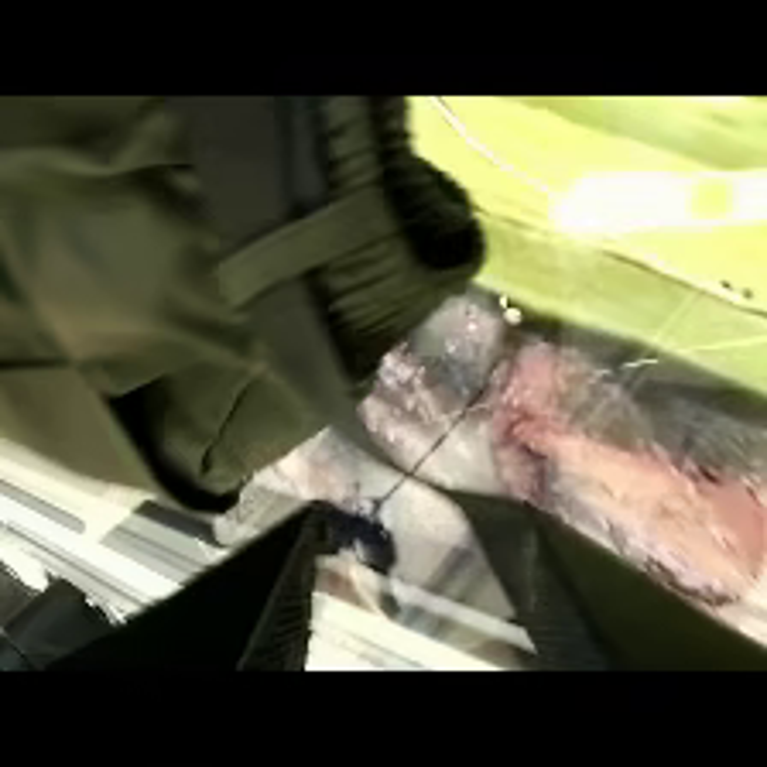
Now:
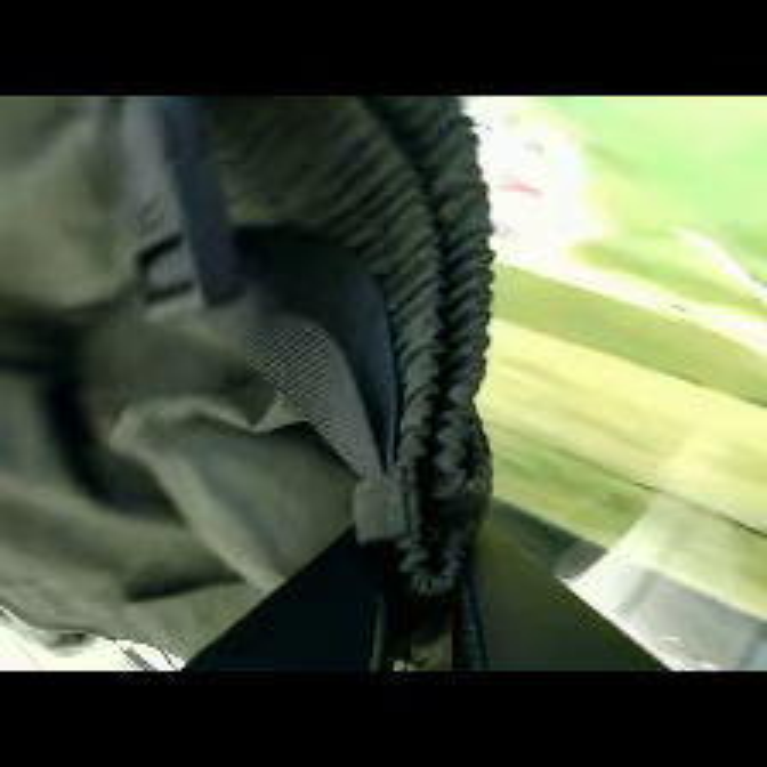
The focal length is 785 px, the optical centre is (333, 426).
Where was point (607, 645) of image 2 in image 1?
on the gripper
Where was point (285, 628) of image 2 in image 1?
on the gripper
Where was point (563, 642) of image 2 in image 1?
on the gripper
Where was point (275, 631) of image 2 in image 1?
on the gripper
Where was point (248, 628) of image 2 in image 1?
on the gripper
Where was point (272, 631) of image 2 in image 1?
on the gripper
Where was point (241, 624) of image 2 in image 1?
on the gripper
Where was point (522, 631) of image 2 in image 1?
on the gripper
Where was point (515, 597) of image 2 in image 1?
on the gripper
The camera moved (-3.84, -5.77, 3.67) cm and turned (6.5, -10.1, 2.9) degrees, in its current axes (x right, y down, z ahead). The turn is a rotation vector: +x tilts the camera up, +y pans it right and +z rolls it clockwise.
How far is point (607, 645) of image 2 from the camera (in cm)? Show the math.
Same point in image 1: it moves with the camera, so can't triangulate
Estimated depth ~ 10.4 cm
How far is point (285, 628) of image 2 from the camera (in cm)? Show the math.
Same point in image 1: it moves with the camera, so can't triangulate
Estimated depth ~ 10.9 cm
